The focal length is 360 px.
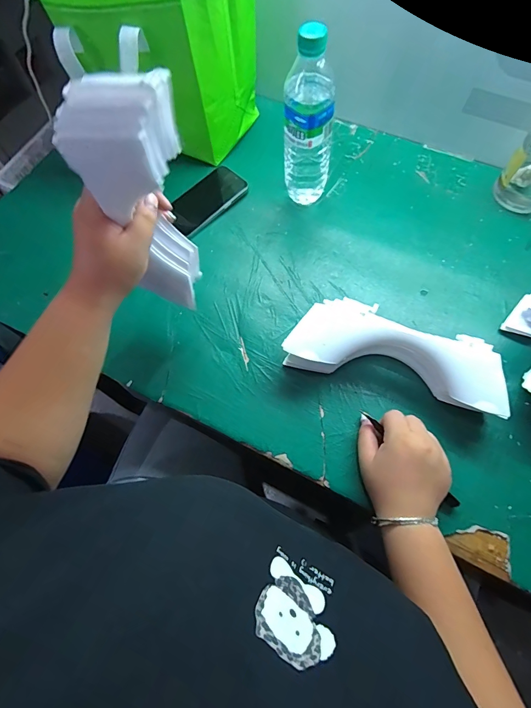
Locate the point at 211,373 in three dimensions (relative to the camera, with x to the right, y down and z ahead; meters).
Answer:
(-0.073, 0.026, 0.489)

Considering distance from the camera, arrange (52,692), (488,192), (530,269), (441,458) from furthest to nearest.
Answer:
(488,192)
(530,269)
(441,458)
(52,692)

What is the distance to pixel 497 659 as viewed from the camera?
32.0 cm

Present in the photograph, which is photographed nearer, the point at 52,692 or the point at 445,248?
the point at 52,692

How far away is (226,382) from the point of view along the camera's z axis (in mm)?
482

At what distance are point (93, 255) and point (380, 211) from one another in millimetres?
458

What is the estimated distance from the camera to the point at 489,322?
0.51m

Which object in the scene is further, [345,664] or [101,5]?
[101,5]

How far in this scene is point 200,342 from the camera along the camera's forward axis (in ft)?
1.66

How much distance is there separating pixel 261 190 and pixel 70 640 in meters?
0.61

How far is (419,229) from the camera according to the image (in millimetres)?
572

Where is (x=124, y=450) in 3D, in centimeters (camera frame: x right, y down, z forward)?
(-22.7, 15.6, 58.5)

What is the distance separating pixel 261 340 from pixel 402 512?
269 mm

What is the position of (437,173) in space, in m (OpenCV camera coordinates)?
(0.291, -0.305, 0.613)

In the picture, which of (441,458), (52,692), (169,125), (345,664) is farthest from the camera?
(441,458)

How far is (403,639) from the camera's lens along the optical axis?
244 mm

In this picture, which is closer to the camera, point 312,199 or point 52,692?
point 52,692

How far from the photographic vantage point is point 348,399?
470 mm

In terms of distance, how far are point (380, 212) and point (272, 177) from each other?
0.637 ft

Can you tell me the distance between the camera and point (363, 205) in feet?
1.95

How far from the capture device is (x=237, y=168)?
2.060ft

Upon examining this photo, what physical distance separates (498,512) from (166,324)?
18.79 inches

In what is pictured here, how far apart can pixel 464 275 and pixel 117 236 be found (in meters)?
0.48
